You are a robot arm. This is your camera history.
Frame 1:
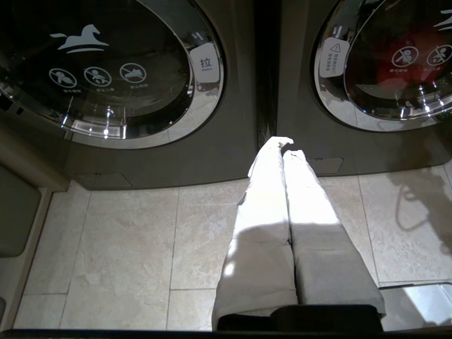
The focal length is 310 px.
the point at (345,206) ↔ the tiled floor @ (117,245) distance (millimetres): 826
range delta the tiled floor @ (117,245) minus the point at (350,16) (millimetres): 569
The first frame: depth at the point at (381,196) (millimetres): 1085
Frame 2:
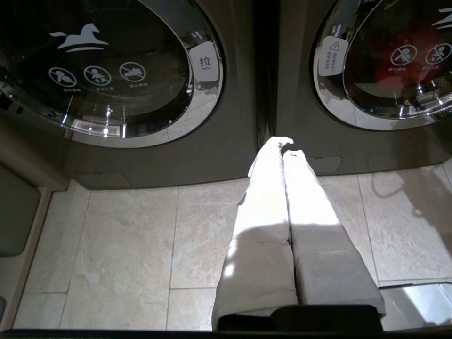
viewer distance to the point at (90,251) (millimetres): 1123
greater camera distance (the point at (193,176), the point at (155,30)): point at (193,176)
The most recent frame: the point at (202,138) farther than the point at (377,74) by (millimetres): 233
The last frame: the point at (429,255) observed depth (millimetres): 966
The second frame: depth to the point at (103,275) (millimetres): 1077
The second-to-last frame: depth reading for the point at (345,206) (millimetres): 1084
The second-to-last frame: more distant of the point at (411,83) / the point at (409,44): point at (411,83)
